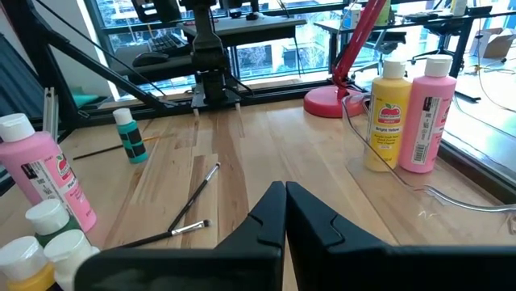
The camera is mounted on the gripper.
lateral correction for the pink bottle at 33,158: left
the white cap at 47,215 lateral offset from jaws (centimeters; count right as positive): -20
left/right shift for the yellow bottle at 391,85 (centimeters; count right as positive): +15
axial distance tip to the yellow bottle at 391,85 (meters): 0.25
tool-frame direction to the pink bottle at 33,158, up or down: down
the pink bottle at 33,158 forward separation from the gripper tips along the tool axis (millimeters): 160
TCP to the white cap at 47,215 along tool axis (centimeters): 10
